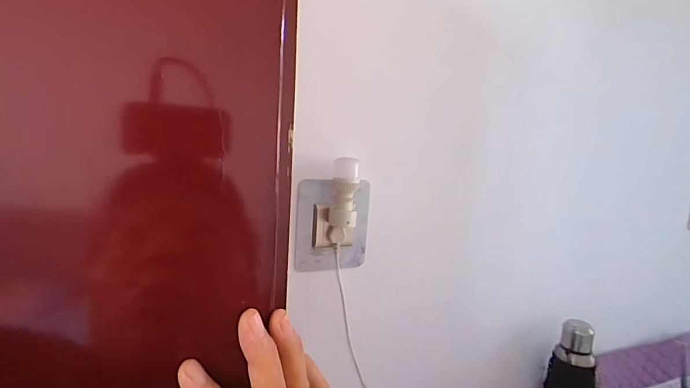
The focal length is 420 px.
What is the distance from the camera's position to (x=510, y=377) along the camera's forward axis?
1.10 meters

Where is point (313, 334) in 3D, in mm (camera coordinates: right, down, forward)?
(-59, 264, 785)

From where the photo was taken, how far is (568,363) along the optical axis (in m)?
1.00

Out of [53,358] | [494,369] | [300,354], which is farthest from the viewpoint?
[494,369]

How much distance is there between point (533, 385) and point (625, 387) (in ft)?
1.08

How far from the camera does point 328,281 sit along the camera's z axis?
790mm

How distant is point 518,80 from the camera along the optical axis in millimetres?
629

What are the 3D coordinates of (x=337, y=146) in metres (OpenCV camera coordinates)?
(-0.013, -0.087, 0.759)

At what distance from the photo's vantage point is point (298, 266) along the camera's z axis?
78.0cm

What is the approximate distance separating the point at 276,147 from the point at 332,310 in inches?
24.29

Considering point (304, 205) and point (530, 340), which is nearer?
point (304, 205)

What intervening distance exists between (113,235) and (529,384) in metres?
1.09

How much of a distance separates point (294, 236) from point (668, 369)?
50.18 inches

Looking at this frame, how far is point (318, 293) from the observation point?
78.7 centimetres

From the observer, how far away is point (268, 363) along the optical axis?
22.5 centimetres

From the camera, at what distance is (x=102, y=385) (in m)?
0.35

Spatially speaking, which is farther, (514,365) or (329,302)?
(514,365)

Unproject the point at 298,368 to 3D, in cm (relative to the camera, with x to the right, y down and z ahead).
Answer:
(-2.7, 10.2, 24.5)

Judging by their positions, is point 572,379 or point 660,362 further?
point 660,362

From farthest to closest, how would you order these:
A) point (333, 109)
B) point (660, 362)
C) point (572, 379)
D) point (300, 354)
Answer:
1. point (660, 362)
2. point (572, 379)
3. point (333, 109)
4. point (300, 354)

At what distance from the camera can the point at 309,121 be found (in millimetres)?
765

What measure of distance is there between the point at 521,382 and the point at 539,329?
9.82 inches

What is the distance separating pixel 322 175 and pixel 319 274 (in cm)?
18.6
